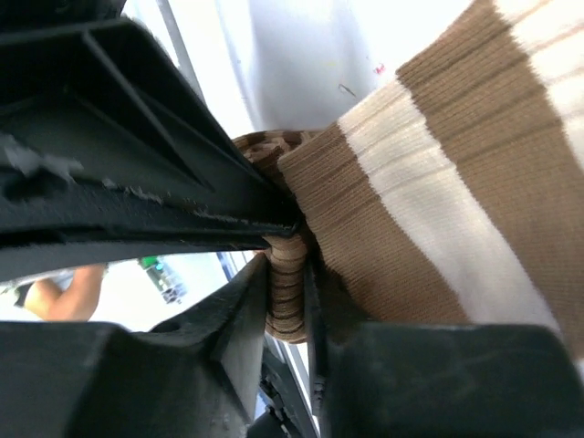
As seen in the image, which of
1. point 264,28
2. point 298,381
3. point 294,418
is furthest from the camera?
point 294,418

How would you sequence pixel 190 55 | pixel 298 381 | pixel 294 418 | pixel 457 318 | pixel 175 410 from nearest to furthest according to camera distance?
1. pixel 175 410
2. pixel 457 318
3. pixel 190 55
4. pixel 298 381
5. pixel 294 418

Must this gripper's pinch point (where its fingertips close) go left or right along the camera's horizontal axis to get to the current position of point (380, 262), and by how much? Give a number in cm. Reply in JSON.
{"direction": "right", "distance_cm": 2.9}

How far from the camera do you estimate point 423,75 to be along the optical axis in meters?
0.078

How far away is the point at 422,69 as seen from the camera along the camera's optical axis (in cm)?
7.8

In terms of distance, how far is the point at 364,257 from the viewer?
0.353 feet

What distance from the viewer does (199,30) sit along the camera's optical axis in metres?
0.163

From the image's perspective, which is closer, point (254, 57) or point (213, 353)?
point (213, 353)

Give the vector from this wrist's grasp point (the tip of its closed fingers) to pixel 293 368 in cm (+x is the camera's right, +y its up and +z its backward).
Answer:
(0.0, -10.3, -13.9)

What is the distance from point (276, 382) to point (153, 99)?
0.894ft

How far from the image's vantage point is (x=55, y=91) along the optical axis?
0.292 feet

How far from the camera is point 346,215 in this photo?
10.6 cm

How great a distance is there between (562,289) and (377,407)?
69 millimetres

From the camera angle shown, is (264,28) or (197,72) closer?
(264,28)

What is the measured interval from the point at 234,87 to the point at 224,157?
0.182ft

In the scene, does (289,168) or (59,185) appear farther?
(289,168)

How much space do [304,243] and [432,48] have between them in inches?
2.87

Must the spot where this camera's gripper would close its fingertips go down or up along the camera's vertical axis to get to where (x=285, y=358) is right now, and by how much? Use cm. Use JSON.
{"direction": "down", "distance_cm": 9.8}

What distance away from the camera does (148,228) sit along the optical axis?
0.292 ft

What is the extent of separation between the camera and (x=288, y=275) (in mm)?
130

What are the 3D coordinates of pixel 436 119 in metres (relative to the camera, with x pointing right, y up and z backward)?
(0.031, 0.022, -0.080)

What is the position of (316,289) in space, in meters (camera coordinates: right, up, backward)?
(0.005, -0.021, -0.103)

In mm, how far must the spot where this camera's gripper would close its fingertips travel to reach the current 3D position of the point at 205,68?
103

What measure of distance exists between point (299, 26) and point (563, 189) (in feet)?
0.275

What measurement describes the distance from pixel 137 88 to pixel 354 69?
0.066 m

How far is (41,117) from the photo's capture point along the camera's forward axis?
0.081 metres

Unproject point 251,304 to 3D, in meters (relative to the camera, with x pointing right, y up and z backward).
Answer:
(-0.014, -0.024, -0.101)
